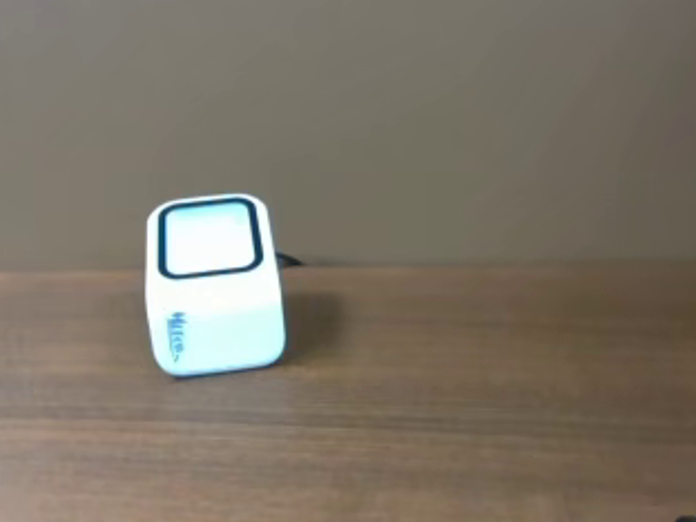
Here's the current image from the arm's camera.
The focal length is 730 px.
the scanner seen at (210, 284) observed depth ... 47.9 cm.
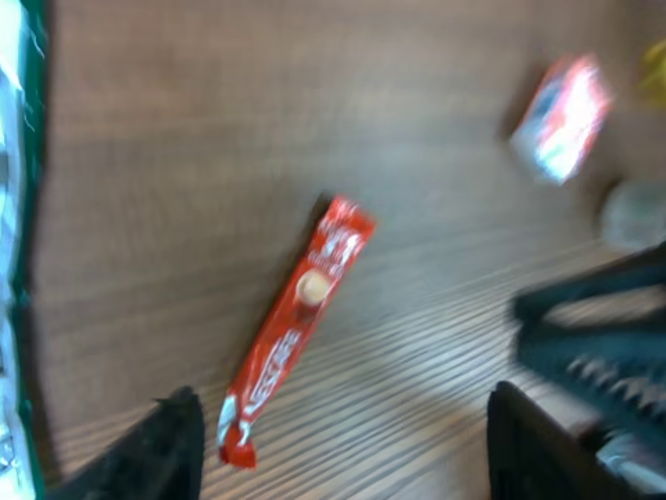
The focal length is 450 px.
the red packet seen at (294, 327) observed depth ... 24.2 cm.
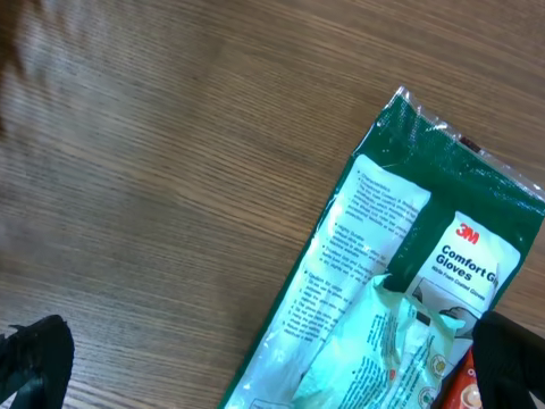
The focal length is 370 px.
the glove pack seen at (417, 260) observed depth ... 22.8 cm.
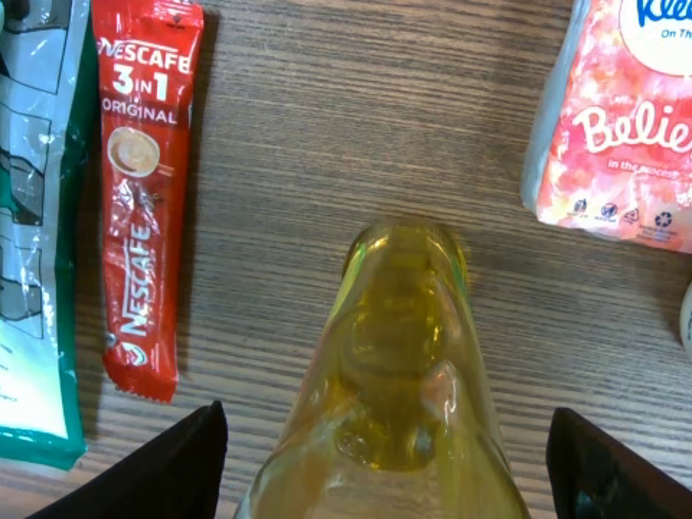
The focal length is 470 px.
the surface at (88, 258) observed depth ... 19.7 cm.
